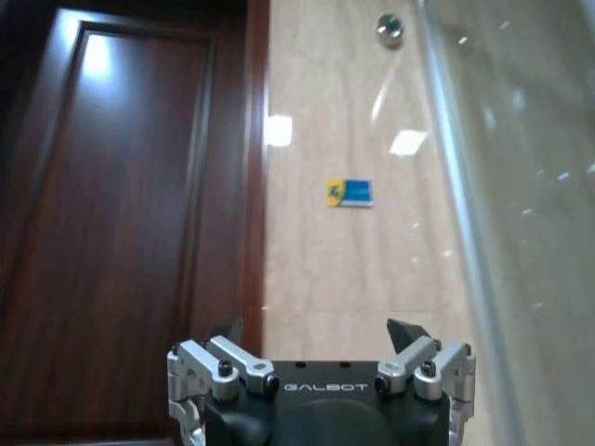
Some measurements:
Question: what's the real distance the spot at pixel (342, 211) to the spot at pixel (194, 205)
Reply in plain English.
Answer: roughly 13.9 in

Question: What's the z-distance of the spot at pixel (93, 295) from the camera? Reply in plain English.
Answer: The spot at pixel (93, 295) sits about 25.9 in away.

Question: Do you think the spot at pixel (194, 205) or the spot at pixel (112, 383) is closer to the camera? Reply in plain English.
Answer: The spot at pixel (112, 383) is closer.

